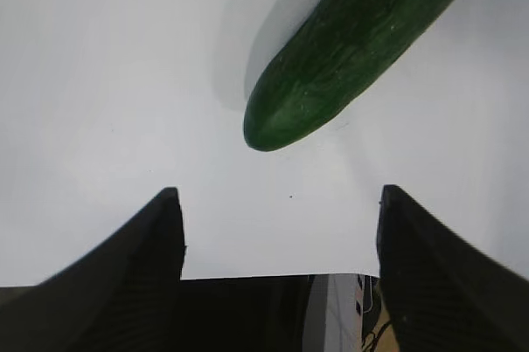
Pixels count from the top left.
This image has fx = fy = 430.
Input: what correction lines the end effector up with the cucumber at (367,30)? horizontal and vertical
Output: 3.3 cm right / 4.1 cm up
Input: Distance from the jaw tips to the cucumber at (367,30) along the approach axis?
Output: 5.4 cm
